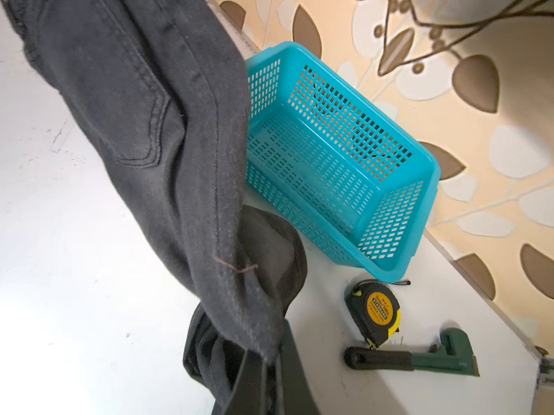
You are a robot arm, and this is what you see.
If I'm looking through this camera, how far away is point (140,135)? about 0.114 m
What's the depth of point (316,190) in this frame? about 0.438 m
0.1 m — is point (37,308) closer than that to the camera? True or false? false
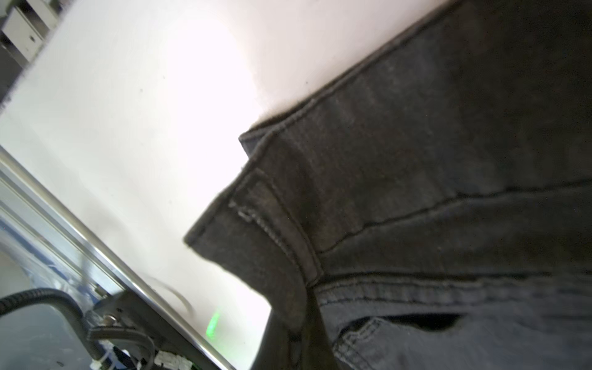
If I'm looking through this camera, how far away is point (61,328)? about 0.192 m
What's the depth of point (168,100) in this frame? about 0.106 m
0.07 m — is point (136,184) closer than that to the camera? True or false? false
